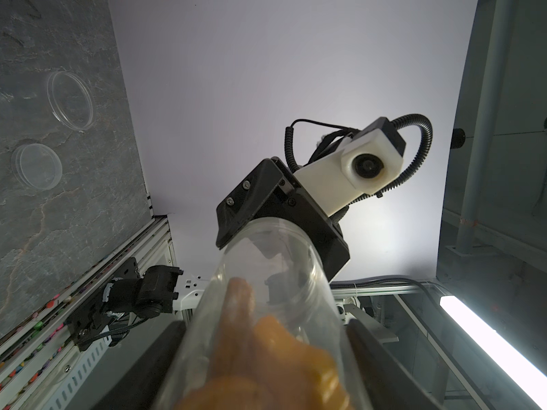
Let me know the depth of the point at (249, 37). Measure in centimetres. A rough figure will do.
59 cm
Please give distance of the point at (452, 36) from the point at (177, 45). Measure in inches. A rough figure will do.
28 in
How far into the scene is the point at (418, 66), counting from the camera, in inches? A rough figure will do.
25 in
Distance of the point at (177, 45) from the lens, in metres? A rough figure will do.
0.58 m
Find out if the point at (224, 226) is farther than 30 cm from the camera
no
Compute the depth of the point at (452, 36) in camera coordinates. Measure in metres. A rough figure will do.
0.62 m
